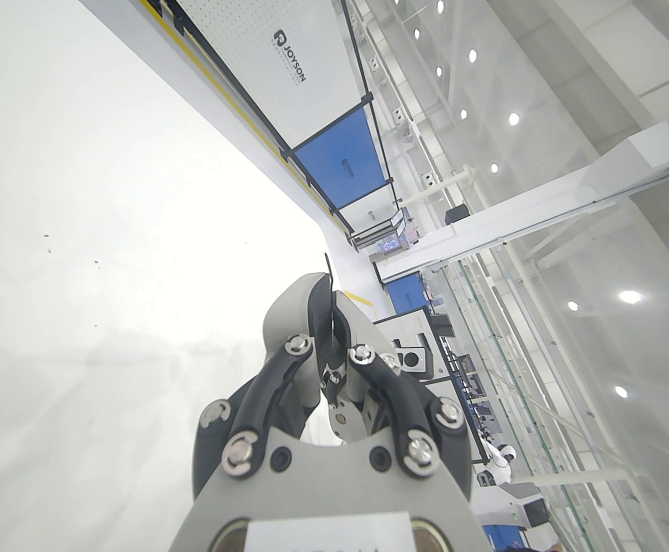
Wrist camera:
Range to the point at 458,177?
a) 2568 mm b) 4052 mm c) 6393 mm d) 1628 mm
b
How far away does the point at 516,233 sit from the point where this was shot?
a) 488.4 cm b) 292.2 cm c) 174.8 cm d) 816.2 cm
b
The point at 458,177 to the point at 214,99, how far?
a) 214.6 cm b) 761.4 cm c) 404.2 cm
c
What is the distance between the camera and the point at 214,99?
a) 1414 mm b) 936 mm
a
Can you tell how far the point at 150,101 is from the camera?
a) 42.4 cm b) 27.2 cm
b
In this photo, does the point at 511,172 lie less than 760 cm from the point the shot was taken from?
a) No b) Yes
b
